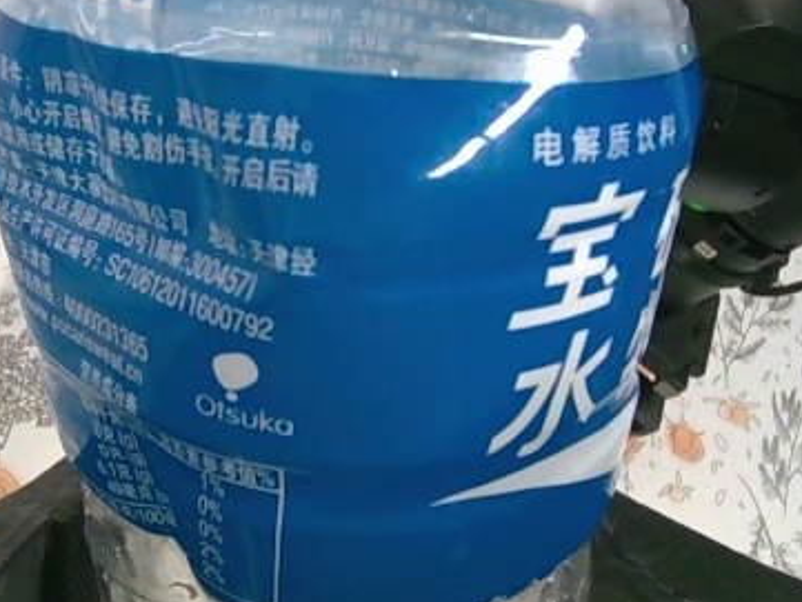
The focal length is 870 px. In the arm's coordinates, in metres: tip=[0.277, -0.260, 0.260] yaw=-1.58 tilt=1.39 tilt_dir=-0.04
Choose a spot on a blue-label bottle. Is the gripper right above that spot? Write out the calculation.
Blue-label bottle: at (341, 285)
Spot straight below the gripper: (327, 440)
Gap right in the image ≈ -0.010 m
Gap up in the image ≈ -0.025 m (as if seen from straight overhead; perspective puts the point's pixel above the landing spot)
Image right, in the arm's axes = (cos(yaw), sin(yaw)) = (cos(-1.58), sin(-1.58)) = (-0.009, -1.000)
Image up, in the arm's axes = (-sin(yaw), cos(yaw)) = (1.000, -0.009)
Move = gap right × image right + gap up × image up = -0.010 × (-0.009, -1.000) + (-0.025) × (1.000, -0.009) = (-0.025, 0.010) m
New position = tip + move = (0.277, -0.260) + (-0.025, 0.010) = (0.252, -0.250) m
Distance to move = √((-0.025)² + 0.010²) = 0.027 m
Lined up (within 0.02 m)? 0.027 ≥ 0.02, so no
